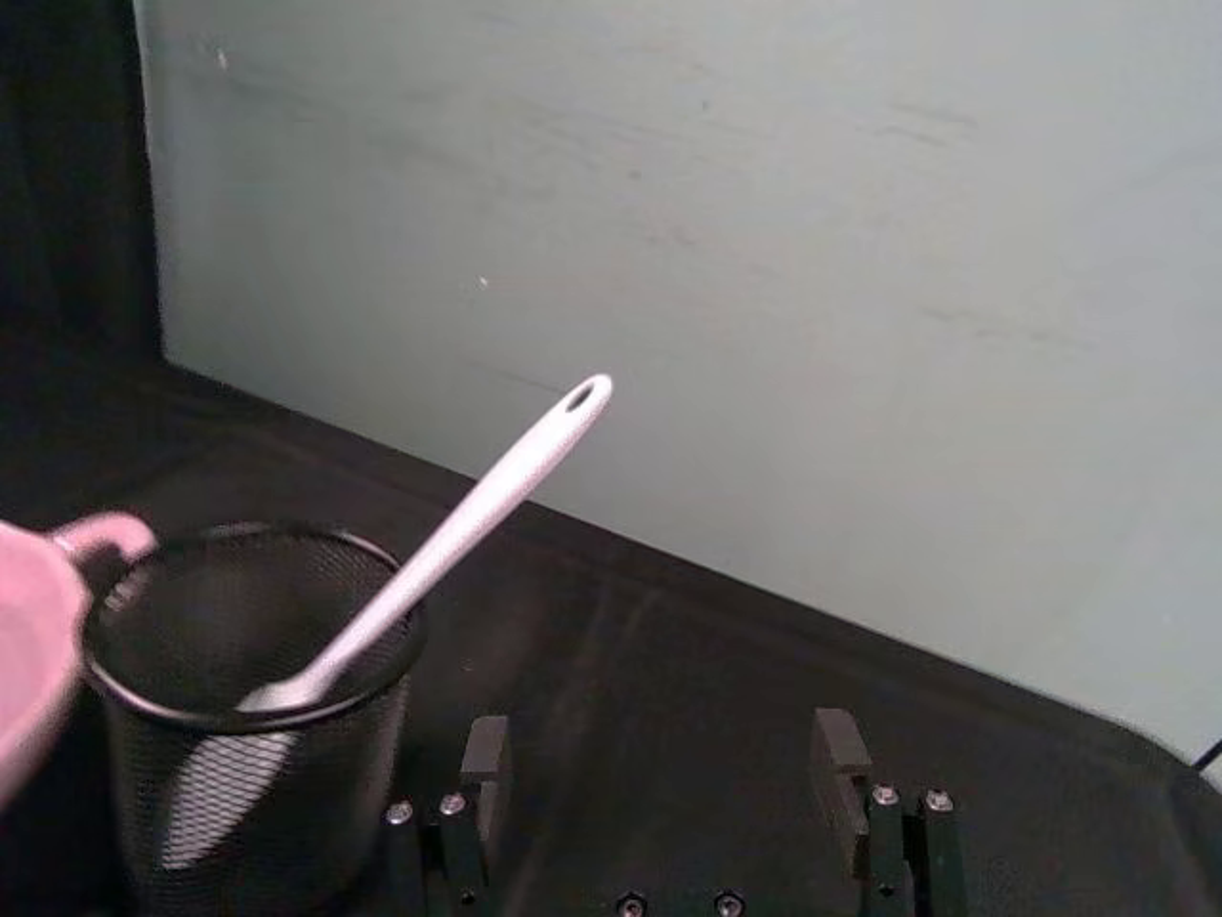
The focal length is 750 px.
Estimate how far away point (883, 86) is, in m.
0.61
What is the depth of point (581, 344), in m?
0.78
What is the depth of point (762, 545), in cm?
80.5
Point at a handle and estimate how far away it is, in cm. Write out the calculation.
Position in the image: (545, 444)
Edge pixels: (315, 688), (608, 377)
Span in the image = √((608 - 315)² + (688 - 377)²) = 427 px
Real span ≈ 12.6 cm
Distance = focal length × real span / span in the image = 750 × 12.6 / 427 = 22.1 cm
